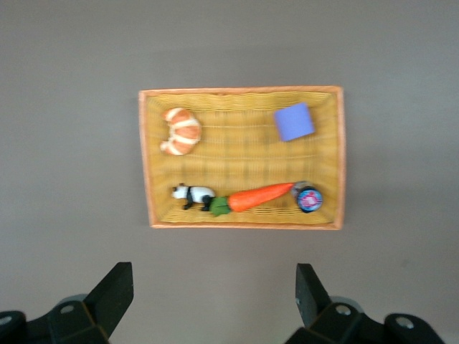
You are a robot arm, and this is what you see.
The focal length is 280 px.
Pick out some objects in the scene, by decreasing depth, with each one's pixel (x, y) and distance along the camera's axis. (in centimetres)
- yellow wicker basket: [240, 147]; 61.1 cm
- toy panda figurine: [193, 194]; 60.2 cm
- orange toy carrot: [242, 201]; 59.3 cm
- toy croissant: [185, 131]; 56.6 cm
- blue block: [294, 122]; 53.1 cm
- small round can: [308, 199]; 52.8 cm

